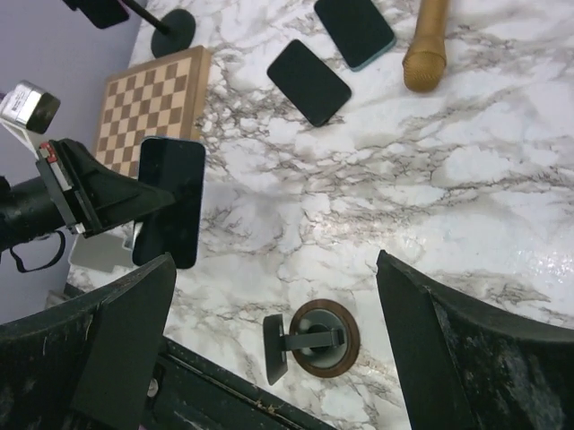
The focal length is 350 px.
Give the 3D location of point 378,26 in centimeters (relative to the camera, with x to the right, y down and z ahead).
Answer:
(12.0, -25.7, 47.0)

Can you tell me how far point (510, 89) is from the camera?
38.4cm

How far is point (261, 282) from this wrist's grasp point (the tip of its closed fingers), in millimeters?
360

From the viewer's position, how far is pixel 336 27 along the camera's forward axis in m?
0.503

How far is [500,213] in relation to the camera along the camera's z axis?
14.50 inches

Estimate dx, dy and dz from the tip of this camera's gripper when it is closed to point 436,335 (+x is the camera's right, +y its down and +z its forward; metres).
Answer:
(0.043, 0.010, -0.061)

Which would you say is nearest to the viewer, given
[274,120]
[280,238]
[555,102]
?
[555,102]

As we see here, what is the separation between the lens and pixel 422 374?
98 millimetres

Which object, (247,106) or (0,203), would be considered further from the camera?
(247,106)

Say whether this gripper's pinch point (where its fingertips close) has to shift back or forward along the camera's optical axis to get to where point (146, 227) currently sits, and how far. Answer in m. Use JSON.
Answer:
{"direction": "forward", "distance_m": 0.246}

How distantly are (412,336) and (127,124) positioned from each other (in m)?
0.714

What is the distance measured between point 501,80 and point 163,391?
25.00 inches

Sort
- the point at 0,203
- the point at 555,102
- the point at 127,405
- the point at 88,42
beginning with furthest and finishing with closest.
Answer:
the point at 88,42
the point at 555,102
the point at 0,203
the point at 127,405

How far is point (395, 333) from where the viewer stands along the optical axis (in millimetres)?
122

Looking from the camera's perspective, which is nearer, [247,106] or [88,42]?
[247,106]

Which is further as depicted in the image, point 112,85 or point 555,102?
point 112,85

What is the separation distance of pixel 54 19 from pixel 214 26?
1.063 feet

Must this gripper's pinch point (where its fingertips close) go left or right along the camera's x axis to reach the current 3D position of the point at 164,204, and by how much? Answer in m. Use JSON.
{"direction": "left", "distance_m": 0.132}

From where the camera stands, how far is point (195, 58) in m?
0.622

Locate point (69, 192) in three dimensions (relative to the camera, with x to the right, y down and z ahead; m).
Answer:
(-0.215, -0.024, 0.340)

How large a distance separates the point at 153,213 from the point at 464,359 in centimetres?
37.4

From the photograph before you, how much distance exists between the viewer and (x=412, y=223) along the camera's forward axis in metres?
0.411

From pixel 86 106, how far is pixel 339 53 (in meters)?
0.565

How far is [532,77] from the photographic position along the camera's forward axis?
0.376m

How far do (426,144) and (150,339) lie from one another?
1.274 feet

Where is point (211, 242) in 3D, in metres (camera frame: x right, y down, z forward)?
(-0.124, 0.040, 0.559)

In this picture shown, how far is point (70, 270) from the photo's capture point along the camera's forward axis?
743mm
